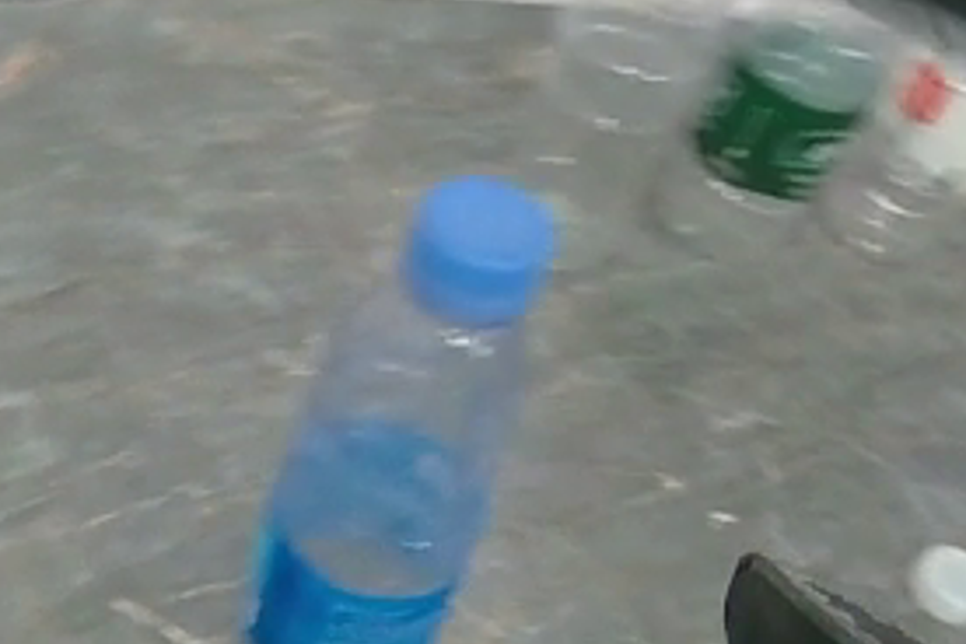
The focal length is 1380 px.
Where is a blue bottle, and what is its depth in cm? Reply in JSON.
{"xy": [379, 505], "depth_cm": 35.7}
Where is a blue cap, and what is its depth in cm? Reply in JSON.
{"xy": [481, 243], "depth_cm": 30.9}
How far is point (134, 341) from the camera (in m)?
0.558
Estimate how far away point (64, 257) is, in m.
0.579
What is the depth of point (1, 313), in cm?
55.2
